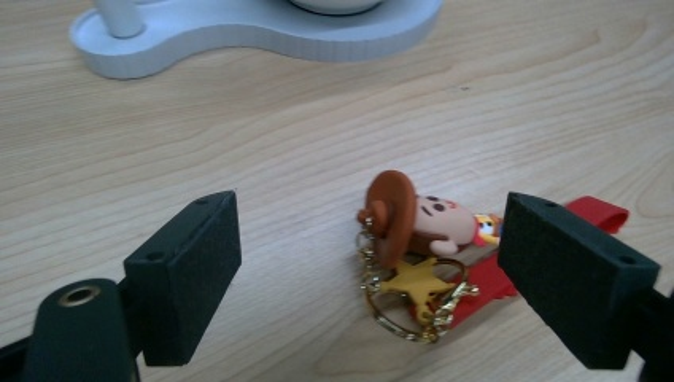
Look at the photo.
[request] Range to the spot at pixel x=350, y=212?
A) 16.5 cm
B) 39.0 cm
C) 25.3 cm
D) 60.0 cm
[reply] C
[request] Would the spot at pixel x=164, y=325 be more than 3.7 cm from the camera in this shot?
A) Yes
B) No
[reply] A
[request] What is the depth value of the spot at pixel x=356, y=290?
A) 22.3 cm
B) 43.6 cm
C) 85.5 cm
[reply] A
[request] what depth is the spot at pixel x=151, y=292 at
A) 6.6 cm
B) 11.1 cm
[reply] A
